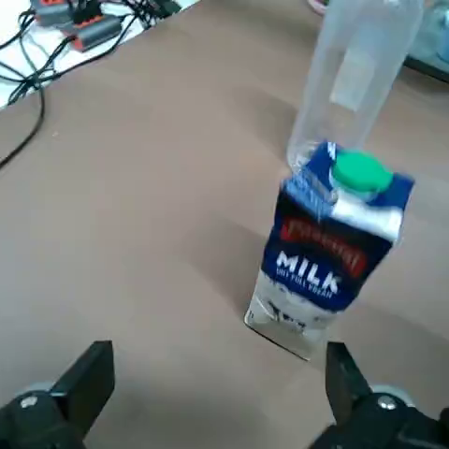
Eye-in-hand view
What's the approach-axis offset to the milk carton near (x=314, y=257) from the fingertips in cm? Number only.
7.8
Does the ray from the fingers go within 3 centimeters of the milk carton near (x=314, y=257)?
no
